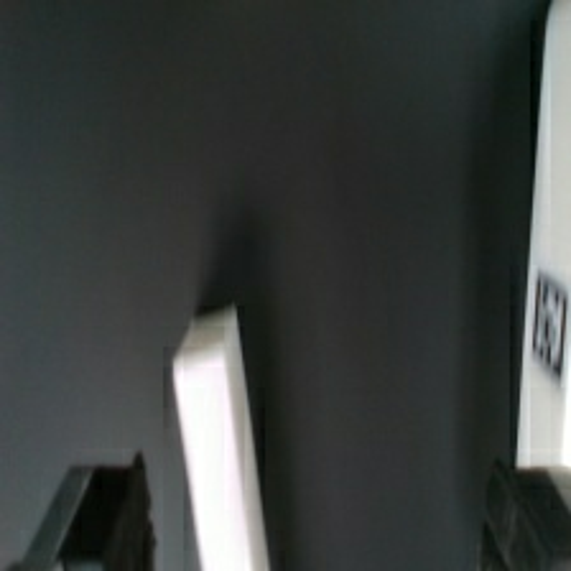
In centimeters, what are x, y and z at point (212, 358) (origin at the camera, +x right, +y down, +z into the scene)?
(-2.9, 1.7, 15.4)

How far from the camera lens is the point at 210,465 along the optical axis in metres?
0.16

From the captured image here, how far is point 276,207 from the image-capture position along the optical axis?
0.582 ft

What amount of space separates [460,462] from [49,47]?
0.691ft

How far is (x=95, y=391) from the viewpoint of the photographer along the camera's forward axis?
19.1 centimetres

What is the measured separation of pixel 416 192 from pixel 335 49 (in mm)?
49

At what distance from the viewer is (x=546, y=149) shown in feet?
0.53

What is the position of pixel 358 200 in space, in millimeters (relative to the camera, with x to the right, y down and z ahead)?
(30, -20, 176)

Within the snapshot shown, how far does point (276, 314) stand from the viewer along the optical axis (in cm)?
18.4

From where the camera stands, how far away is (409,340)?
0.18 meters

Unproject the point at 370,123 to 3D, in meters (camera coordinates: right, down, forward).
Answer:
(0.035, -0.038, 0.172)

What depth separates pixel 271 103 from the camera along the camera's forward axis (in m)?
0.17

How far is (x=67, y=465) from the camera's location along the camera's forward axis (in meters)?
0.20

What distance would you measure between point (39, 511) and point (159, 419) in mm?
68

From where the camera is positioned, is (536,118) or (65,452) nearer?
(536,118)

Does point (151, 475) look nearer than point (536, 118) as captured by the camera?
No

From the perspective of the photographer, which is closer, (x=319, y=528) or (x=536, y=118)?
(x=536, y=118)

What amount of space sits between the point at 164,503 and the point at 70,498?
0.425 feet

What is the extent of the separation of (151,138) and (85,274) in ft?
0.15

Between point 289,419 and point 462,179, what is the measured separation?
98 mm

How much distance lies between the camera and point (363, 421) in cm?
18.9
